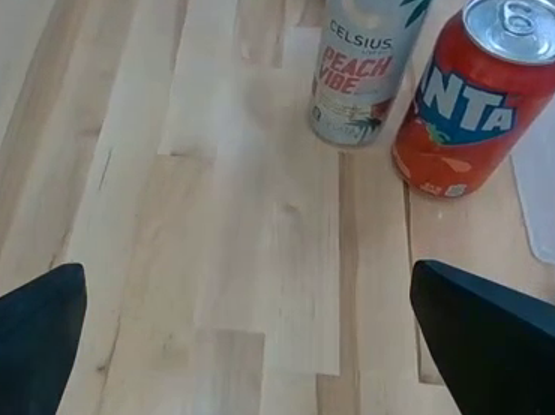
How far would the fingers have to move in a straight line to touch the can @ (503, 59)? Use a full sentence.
Distance from the claw tips to the can @ (503, 59) is estimated at 0.192 metres.
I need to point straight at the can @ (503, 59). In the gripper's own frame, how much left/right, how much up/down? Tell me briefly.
Shift 0.125 metres right and 0.041 metres up.
